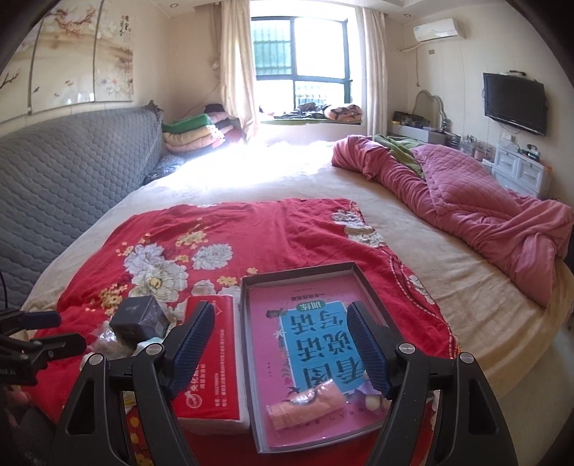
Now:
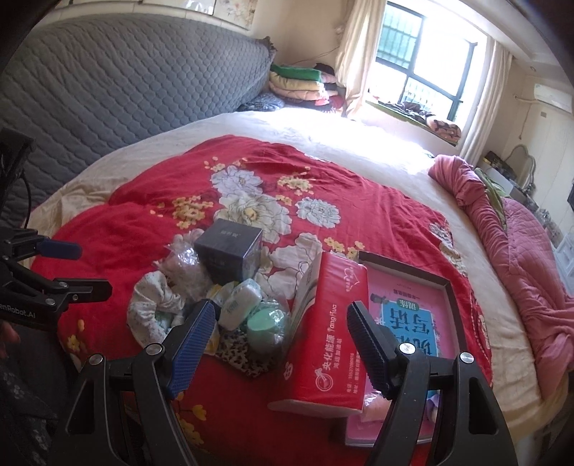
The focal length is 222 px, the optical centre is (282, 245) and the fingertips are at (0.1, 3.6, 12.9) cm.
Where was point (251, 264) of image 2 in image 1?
[155, 325]
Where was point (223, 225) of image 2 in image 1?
[127, 303]
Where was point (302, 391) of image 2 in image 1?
[178, 410]
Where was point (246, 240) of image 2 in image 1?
[142, 309]
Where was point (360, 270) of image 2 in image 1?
[222, 300]
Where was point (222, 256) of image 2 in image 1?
[131, 327]
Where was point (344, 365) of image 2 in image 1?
[210, 384]
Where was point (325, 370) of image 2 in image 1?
[193, 391]
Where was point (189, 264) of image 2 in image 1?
[108, 341]
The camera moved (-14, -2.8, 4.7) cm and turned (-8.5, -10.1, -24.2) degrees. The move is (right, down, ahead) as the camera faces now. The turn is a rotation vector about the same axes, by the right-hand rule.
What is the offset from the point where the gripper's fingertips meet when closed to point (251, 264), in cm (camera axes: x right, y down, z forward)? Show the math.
Same point in image 1: (155, 325)
Lens distortion: too large to triangulate
Estimated depth ≈ 30.6 cm
Right of the camera = (x - centre x) * depth / focal length = (251 - 282) * 30.6 / 222 = -4.3 cm
Down from the camera = (y - centre y) * depth / focal length = (264 - 245) * 30.6 / 222 = 2.6 cm
Offset = (right, down, depth) - fingertips = (-4.3, 2.6, 30.6) - (0.1, 3.6, 12.9) = (-4.4, -1.0, 17.7) cm
Between the fingers? no
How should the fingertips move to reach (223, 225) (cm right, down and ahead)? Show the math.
Same point in image 1: (127, 303)
Lens distortion: too large to triangulate
Estimated depth ≈ 31.5 cm
Right of the camera ≈ -8.6 cm
Down from the camera ≈ -2.9 cm
Offset = (right, down, depth) - fingertips = (-8.6, -2.9, 31.5) - (0.1, 3.6, 12.9) = (-8.7, -6.5, 18.6) cm
Between the fingers? no
